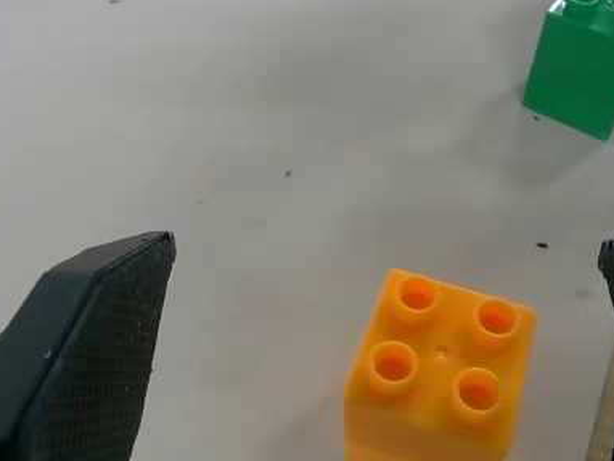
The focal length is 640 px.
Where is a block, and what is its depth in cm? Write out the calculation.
Position in the image: (437, 373)
Endpoints: (354, 364), (518, 413)
Span in pixels = sqrt((518 - 354)**2 + (413 - 364)**2) = 171 px
True span ~ 3.2 cm
Depth = focal length * true span / span in pixels = 640 * 3.2 / 171 = 12.0 cm
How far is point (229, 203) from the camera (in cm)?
19.3
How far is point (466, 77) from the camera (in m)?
0.226
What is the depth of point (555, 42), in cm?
20.3
